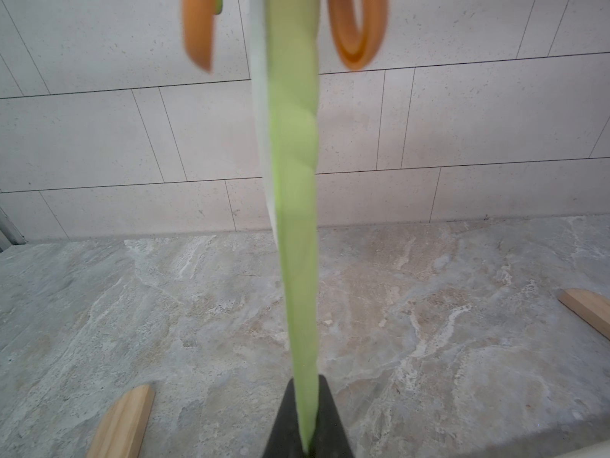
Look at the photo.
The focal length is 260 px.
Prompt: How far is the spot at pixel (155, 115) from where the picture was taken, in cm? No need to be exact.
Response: 36 cm

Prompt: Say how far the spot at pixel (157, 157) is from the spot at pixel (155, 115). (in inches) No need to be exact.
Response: 2 in

